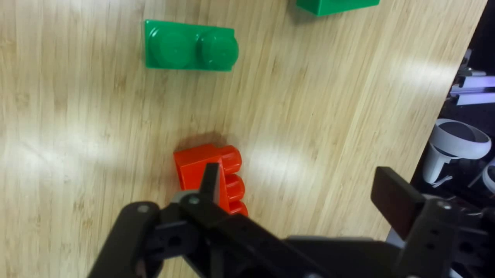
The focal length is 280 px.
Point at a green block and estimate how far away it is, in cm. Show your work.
Position in the image: (192, 46)
Edge pixels: (144, 43), (238, 48)
Size in pixels = sqrt((238 - 144)^2 + (48 - 43)^2) = 94 px
True size: about 6.1 cm
Distance from the camera = focal length * true size / size in pixels = 280 * 6.1 / 94 = 18.2 cm
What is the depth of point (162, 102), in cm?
24.0
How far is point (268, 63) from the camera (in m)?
0.265
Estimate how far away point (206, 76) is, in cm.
24.7
